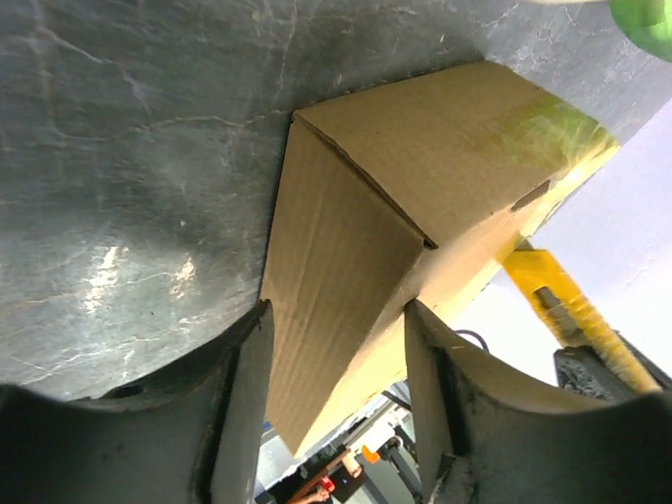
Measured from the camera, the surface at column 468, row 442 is 6.9cm away.
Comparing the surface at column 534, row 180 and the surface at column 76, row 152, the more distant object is the surface at column 534, row 180.
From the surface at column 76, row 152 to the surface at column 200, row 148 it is 2.6cm.
